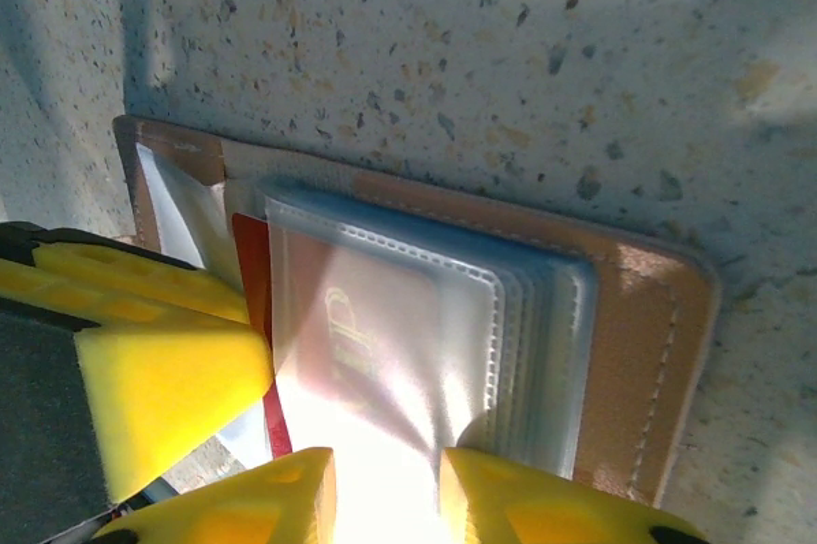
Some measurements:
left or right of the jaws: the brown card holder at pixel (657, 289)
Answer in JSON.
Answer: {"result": "right"}
